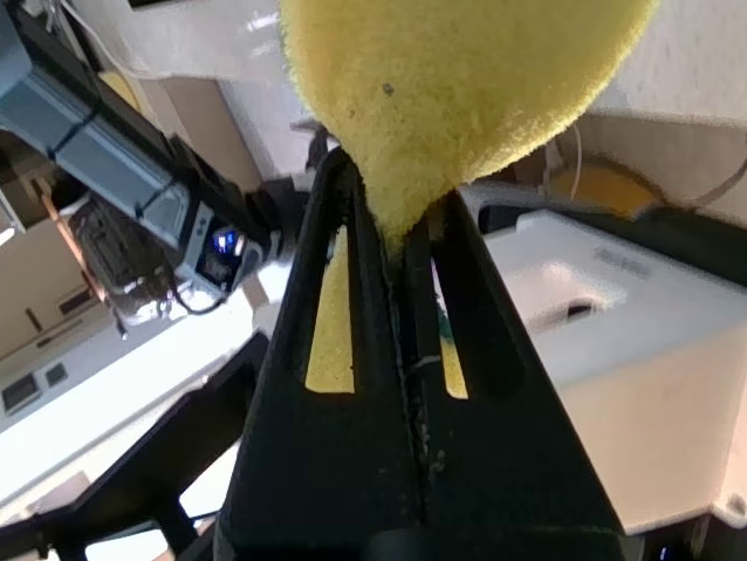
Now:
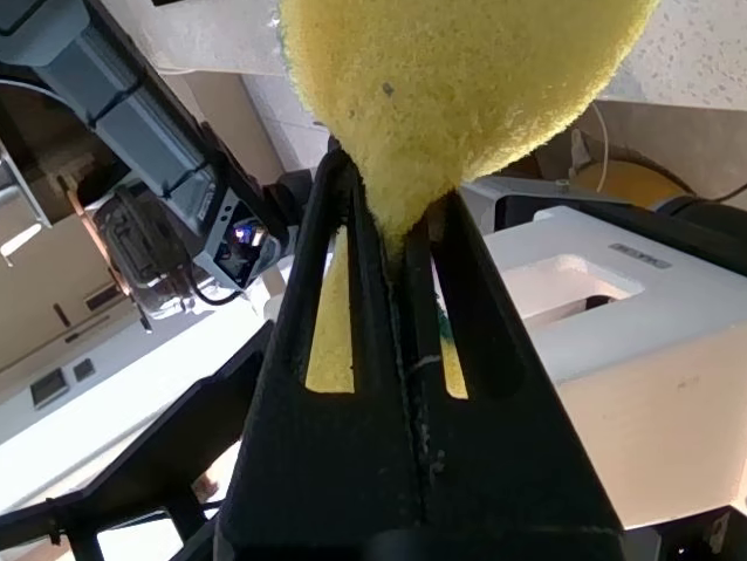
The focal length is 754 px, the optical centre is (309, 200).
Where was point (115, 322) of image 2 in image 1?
[88, 326]
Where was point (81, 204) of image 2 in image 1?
[56, 208]
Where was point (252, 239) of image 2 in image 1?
[233, 248]
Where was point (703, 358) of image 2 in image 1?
[686, 366]
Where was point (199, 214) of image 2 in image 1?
[174, 230]
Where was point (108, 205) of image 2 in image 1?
[83, 209]
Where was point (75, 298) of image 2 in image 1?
[47, 301]
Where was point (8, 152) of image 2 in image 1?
out of view
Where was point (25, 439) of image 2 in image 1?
out of view
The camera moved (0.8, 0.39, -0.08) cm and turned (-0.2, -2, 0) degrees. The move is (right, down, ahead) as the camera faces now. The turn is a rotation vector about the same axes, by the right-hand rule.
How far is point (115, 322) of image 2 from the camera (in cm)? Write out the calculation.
In image 1: (88, 326)
Lens distortion: small
Corrected for the turn = (88, 326) rotated by (0.2, 2, 0) degrees = (116, 322)
Disparity in x = 116 - 115 = 1 px, too small to triangulate
Depth ≈ 435.6 cm
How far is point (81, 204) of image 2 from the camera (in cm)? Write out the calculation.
In image 1: (56, 208)
Lens distortion: small
Corrected for the turn = (56, 208) rotated by (0.2, 2, 0) degrees = (85, 205)
Disparity in x = 85 - 81 = 4 px, too small to triangulate
Depth ≈ 161.1 cm
